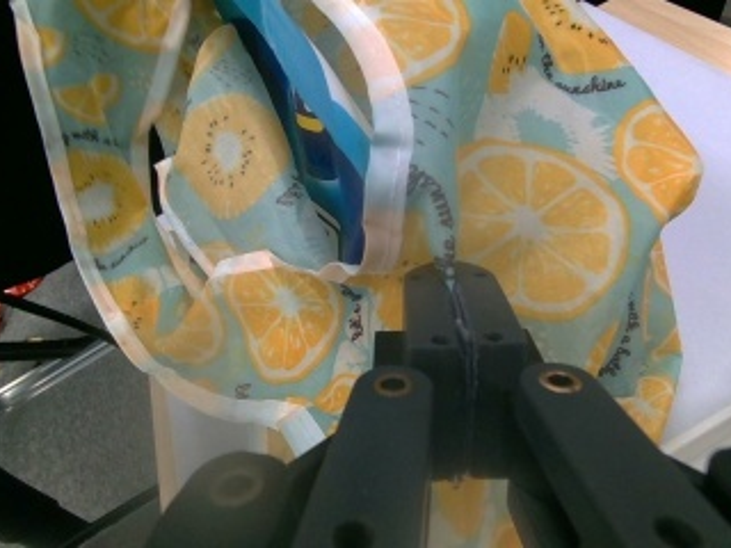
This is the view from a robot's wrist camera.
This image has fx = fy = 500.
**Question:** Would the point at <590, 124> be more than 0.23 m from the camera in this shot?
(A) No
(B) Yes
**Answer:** A

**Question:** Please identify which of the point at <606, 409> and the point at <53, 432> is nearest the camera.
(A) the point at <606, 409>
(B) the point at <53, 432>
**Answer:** A

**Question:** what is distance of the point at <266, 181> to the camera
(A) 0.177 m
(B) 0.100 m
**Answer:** A

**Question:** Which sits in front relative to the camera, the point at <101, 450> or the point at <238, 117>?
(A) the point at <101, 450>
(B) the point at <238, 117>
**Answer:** B

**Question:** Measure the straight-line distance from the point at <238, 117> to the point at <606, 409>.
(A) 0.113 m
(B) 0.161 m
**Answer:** B

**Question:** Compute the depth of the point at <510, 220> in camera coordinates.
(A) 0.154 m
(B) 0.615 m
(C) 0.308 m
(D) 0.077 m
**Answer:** A

